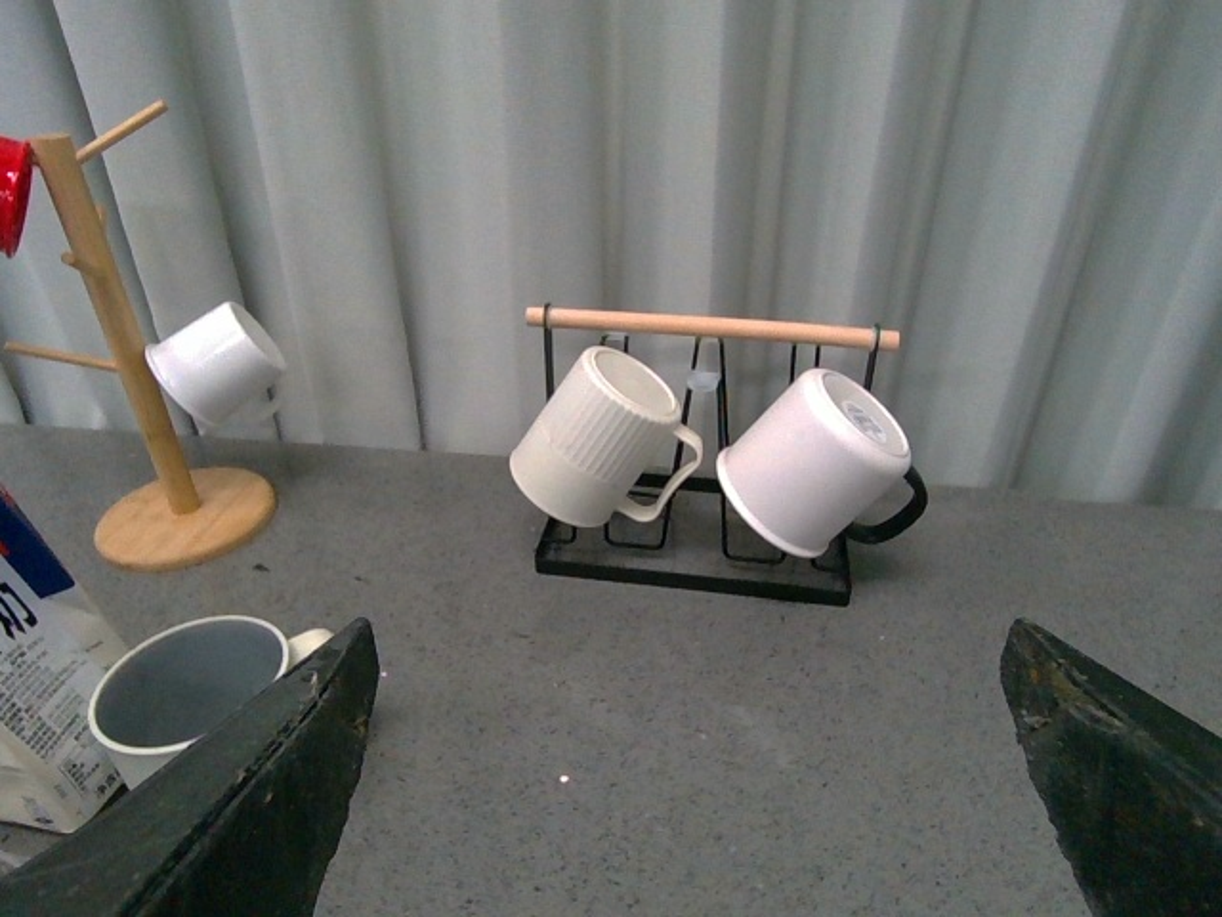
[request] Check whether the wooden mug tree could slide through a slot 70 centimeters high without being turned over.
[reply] yep
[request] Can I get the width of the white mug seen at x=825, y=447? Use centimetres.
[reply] Around 11.0 centimeters across.
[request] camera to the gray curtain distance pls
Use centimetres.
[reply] About 54.9 centimeters.
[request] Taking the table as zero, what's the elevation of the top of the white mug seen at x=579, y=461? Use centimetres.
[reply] Its top is 16.0 centimeters up.
